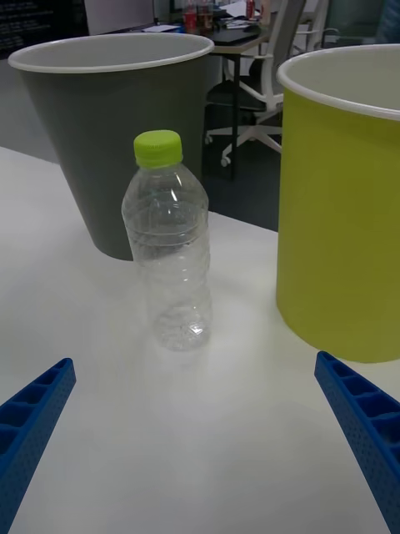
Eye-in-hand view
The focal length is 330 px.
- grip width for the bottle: 6.2 centimeters
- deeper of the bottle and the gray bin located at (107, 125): The gray bin
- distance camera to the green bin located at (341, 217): 21.8 centimeters
